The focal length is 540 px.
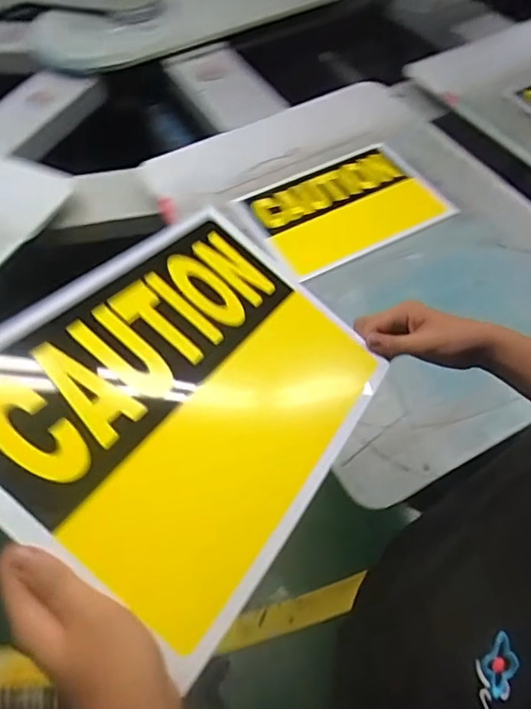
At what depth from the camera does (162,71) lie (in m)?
1.39

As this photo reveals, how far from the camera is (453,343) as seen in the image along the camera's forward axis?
554mm

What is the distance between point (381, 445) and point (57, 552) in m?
0.52

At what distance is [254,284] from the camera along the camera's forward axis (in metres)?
0.53

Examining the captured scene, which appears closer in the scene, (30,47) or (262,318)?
(262,318)

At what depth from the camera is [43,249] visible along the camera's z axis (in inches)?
42.30

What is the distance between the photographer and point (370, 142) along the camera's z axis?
112.9 cm

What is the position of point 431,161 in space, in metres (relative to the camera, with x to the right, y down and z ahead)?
(0.330, -0.383, 1.072)

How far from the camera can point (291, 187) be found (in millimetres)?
1071

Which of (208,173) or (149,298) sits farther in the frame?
(208,173)

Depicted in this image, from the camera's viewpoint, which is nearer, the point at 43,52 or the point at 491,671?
the point at 491,671

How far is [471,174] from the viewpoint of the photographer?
1033mm

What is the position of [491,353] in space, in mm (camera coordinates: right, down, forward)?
(234, -1, 558)

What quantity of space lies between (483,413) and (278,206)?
1.768 feet

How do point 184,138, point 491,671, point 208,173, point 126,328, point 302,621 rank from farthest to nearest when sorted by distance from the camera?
1. point 184,138
2. point 208,173
3. point 302,621
4. point 126,328
5. point 491,671

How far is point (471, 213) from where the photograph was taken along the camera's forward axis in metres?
0.98

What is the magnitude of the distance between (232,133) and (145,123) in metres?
0.37

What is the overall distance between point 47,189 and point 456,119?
0.93 meters

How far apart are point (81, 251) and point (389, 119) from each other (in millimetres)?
758

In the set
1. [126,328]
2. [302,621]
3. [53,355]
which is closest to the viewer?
[53,355]

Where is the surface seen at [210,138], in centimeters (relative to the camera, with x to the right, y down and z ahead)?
(-11.8, -46.5, 116.3)

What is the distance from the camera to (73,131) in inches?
53.31

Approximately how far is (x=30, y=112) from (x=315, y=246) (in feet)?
2.71
